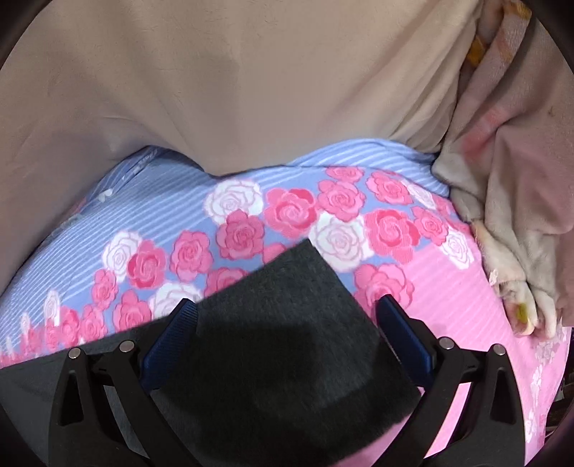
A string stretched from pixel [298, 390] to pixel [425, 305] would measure 0.087 m.
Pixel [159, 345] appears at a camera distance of 0.071 m.
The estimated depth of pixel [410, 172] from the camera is 0.164 m.
